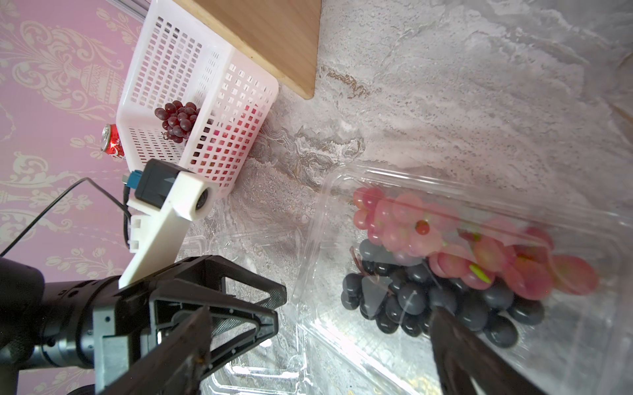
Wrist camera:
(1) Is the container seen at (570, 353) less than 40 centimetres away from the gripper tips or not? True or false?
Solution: true
